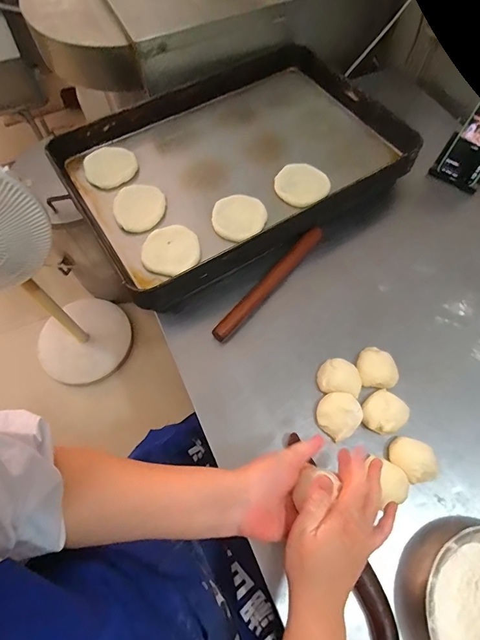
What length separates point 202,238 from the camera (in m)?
0.644

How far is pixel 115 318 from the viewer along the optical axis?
4.760ft

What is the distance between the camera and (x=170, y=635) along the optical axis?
31.6 cm

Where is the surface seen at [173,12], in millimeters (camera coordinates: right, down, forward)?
(-144, -666, 794)

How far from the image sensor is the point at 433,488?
0.507 meters

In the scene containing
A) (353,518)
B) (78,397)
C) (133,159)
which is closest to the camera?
(353,518)

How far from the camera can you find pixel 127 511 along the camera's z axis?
1.088 feet

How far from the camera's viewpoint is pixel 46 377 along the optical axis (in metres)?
1.436

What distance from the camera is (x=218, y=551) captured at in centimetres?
53.9

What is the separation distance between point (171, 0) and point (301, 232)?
1.981ft

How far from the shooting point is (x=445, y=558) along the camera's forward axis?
1.412ft

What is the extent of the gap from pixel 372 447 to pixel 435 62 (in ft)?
2.996

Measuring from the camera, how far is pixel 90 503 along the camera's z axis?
32.2 centimetres

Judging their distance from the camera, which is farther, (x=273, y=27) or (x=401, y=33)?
(x=401, y=33)

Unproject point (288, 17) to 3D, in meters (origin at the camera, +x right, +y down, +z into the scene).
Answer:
(0.105, -0.651, 0.788)

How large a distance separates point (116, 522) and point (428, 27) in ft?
3.731

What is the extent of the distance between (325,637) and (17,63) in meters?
1.498

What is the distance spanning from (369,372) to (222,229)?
33.6 cm

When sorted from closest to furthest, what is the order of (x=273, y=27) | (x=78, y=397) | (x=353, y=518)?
(x=353, y=518)
(x=273, y=27)
(x=78, y=397)

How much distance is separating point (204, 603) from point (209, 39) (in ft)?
3.067

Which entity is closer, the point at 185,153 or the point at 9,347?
the point at 185,153

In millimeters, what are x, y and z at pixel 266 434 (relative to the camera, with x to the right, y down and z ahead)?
(40, 169, 541)

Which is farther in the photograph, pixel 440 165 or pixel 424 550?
pixel 440 165
